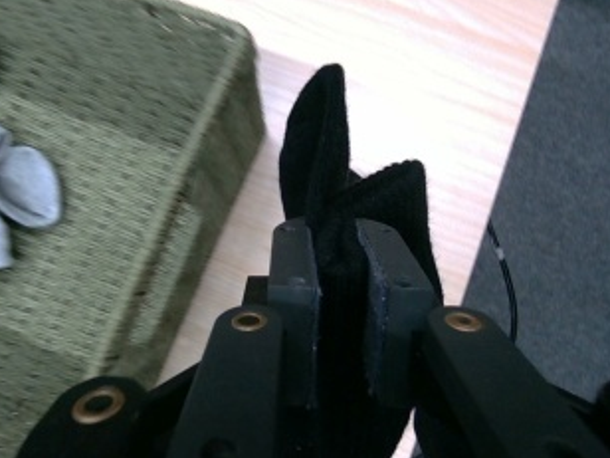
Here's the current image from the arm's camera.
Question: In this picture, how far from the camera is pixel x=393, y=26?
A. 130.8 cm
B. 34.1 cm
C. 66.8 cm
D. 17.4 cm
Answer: B

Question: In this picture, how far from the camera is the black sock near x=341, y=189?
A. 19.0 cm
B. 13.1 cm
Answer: B

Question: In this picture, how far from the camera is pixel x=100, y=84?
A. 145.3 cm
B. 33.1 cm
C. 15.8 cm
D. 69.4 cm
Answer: B

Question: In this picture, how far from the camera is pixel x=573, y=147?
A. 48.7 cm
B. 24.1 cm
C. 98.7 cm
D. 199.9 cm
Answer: C

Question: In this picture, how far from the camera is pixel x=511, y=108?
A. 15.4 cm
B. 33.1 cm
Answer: B

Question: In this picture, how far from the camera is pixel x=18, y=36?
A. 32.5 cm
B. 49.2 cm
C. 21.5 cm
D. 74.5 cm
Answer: A

